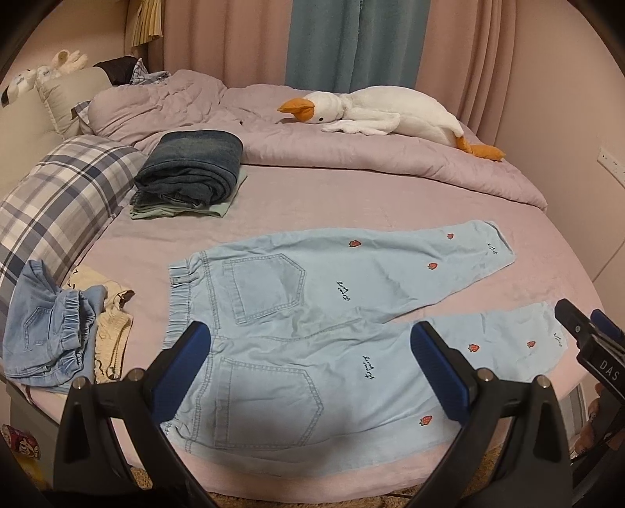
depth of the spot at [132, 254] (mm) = 350
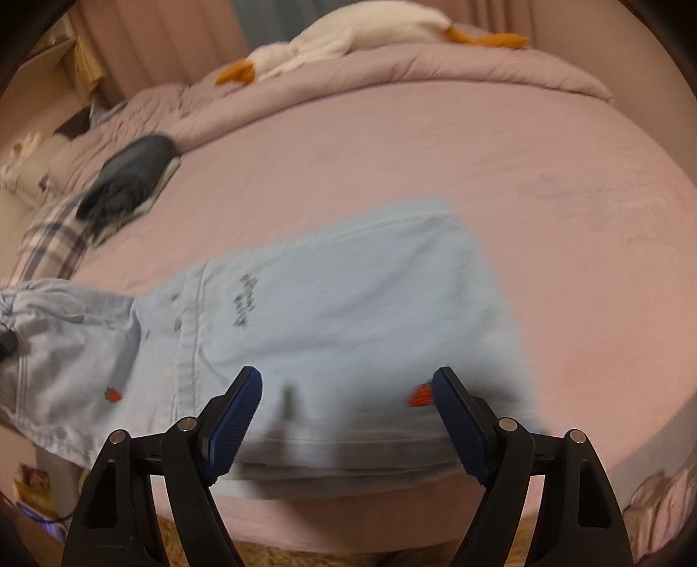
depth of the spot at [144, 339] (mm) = 199
